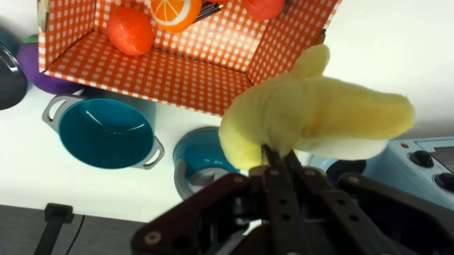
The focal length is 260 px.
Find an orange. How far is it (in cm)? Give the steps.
Pixel: (175, 12)
Edges: (153, 16), (197, 16)
Span in the image = 197 − 153 = 44 px
Real span ≈ 4.9 cm
Distance = focal length × real span ÷ span in the image = 260 × 4.9 ÷ 44 = 29.0 cm
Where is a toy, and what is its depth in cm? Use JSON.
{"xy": [129, 29], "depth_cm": 28.4}
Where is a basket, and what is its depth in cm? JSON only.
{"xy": [205, 62], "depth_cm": 37.6}
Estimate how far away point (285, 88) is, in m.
0.156
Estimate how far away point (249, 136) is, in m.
0.161
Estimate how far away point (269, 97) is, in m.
0.158
